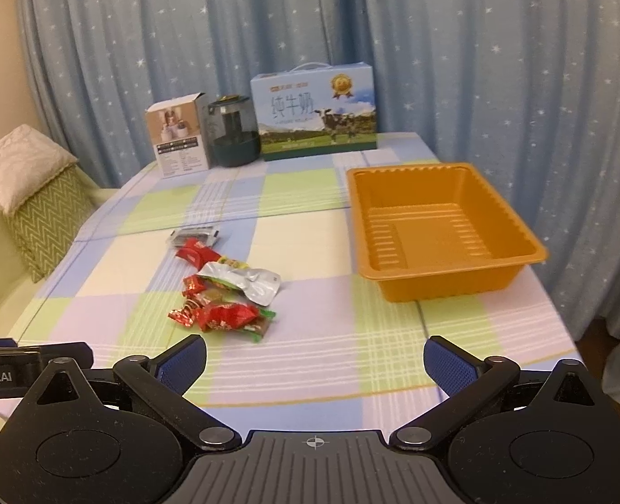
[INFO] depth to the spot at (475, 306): 349 mm
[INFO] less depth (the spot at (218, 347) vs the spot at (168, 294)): The spot at (218, 347)
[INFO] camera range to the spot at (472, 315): 340 mm
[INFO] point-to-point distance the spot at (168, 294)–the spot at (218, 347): 133 mm
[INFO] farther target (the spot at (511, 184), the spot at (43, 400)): The spot at (511, 184)
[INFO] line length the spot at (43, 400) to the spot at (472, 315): 376 mm
